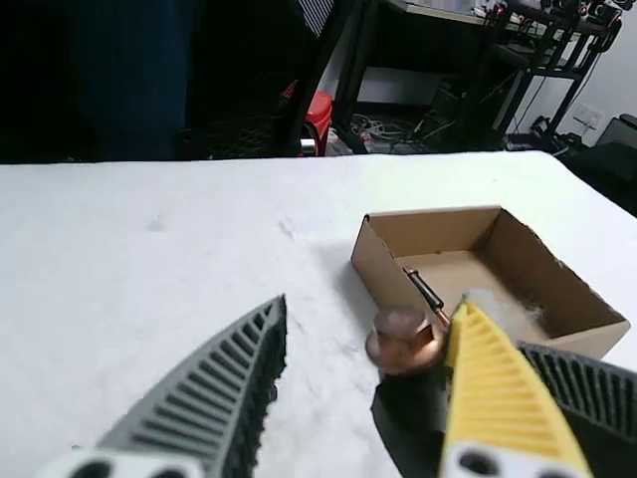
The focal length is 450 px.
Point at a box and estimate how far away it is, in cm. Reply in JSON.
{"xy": [461, 249], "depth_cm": 42.8}
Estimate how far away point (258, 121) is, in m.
0.697
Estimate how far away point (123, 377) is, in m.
0.260
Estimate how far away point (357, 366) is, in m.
0.299
